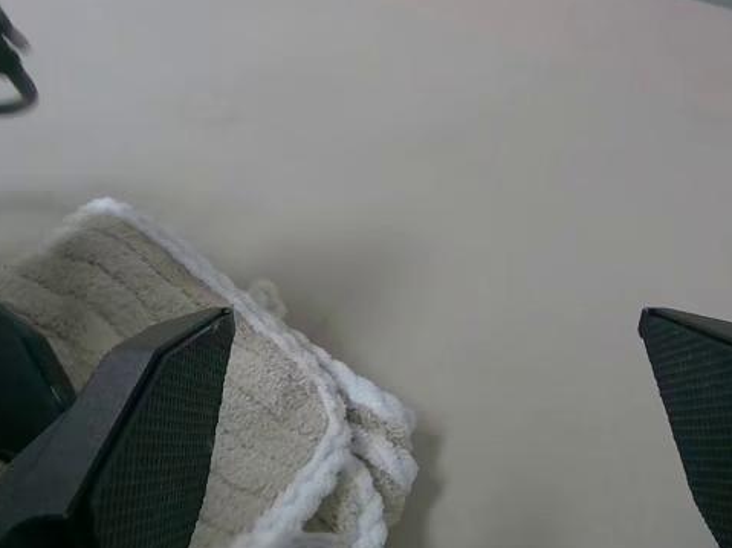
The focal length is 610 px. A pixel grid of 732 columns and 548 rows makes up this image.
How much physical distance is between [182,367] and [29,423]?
0.220ft

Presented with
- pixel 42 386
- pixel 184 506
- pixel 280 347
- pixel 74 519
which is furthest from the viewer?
pixel 280 347

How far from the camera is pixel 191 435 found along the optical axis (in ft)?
0.27

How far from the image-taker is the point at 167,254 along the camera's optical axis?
20.1cm

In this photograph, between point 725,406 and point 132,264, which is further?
point 132,264

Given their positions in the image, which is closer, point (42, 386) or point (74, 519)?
point (74, 519)

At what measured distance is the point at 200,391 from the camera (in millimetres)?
87

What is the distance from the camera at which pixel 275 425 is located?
0.18 meters

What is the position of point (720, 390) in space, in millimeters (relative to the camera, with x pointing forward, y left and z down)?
(80, -48, 16)

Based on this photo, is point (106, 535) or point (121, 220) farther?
point (121, 220)

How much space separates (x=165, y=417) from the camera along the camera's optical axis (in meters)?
0.07

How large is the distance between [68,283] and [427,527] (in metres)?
0.14

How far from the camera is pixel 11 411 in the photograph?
0.416 ft

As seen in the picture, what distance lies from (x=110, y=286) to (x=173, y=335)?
0.12 metres

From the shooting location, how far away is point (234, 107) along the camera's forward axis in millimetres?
345

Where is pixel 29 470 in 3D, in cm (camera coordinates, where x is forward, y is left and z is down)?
(6.0, 3.4, 2.0)

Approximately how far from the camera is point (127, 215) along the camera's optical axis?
0.20m

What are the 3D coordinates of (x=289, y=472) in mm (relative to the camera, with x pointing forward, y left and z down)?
(166, 21, 55)

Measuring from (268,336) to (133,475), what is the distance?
0.425 ft

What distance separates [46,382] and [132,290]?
2.53 inches

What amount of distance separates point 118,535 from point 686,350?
0.08 meters

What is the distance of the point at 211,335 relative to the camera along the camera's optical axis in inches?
3.63

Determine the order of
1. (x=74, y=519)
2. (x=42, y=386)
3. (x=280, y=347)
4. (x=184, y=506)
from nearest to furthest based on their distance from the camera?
(x=74, y=519) → (x=184, y=506) → (x=42, y=386) → (x=280, y=347)
